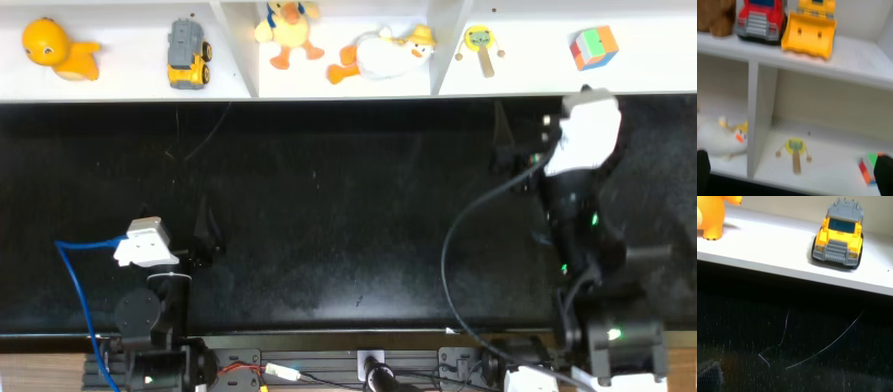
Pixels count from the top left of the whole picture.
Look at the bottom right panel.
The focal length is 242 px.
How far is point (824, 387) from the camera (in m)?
0.28
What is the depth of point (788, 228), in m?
0.40
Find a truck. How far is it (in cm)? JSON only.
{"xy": [839, 232], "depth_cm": 28.7}
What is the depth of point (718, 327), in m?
0.33
